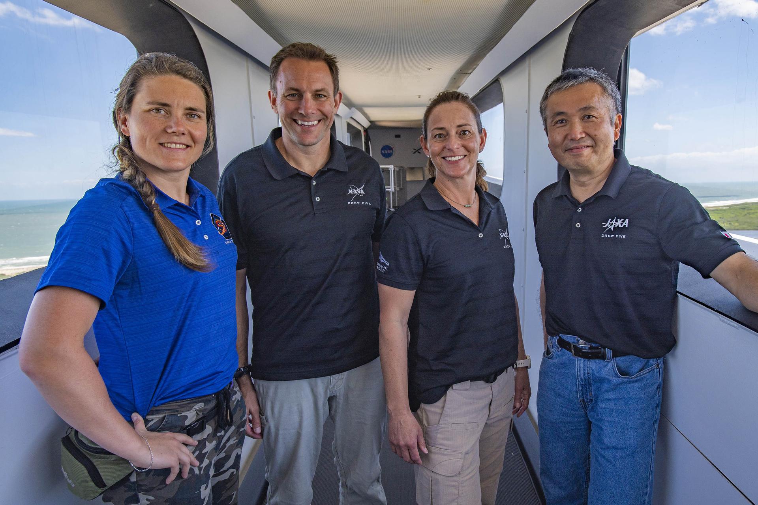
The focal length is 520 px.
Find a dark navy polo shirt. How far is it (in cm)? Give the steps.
Pixel: (307, 257)
Opposite edges: (280, 128), (318, 375)
Apparent span = sqrt((318 - 280)^2 + (375 - 128)^2) = 250 px
Actual span: about 75.4 cm
Distance = focal length * actual span / apparent span = 520 * 75.4 / 250 = 156.8 cm
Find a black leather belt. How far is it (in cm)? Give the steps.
Pixel: (587, 350)
Opposite edges: (558, 345), (626, 355)
Apparent span = sqrt((626 - 558)^2 + (355 - 345)^2) = 69 px
Actual span: about 19.0 cm
Distance = focal length * actual span / apparent span = 520 * 19.0 / 69 = 143.2 cm
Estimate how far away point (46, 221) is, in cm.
151.1
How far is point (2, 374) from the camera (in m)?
1.09
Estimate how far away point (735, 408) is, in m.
1.20
